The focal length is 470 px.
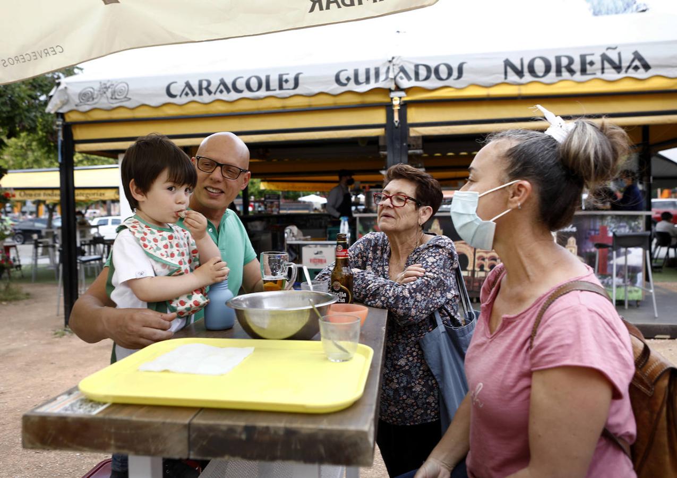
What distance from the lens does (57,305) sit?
8.69m

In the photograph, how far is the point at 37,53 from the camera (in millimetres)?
2014

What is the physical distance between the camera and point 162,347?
1475 mm

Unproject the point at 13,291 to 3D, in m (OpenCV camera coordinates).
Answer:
(-7.13, 1.15, 10.25)

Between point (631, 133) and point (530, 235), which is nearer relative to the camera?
point (530, 235)

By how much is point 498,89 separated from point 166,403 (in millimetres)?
5043

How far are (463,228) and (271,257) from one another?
2.81ft

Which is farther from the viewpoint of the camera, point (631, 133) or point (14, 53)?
point (631, 133)

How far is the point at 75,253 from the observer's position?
651 centimetres

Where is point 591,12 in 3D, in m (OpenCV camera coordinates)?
(3.13, -2.80, 5.77)

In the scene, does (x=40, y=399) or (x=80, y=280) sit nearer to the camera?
(x=40, y=399)

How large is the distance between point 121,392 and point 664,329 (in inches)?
261

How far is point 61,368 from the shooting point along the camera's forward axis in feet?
17.1

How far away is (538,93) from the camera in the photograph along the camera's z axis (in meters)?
5.08

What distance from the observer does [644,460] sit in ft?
4.29

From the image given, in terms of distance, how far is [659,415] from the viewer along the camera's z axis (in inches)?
50.4

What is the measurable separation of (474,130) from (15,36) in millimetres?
4510

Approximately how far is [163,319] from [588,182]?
1482 mm

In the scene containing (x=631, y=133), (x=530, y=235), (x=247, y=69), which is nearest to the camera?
(x=530, y=235)

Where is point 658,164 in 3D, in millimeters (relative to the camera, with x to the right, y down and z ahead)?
(10617, -2460, 15523)

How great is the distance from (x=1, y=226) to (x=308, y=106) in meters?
8.48

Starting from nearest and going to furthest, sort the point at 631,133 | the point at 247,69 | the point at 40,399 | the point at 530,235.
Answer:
1. the point at 530,235
2. the point at 40,399
3. the point at 247,69
4. the point at 631,133

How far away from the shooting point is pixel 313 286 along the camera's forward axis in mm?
2375
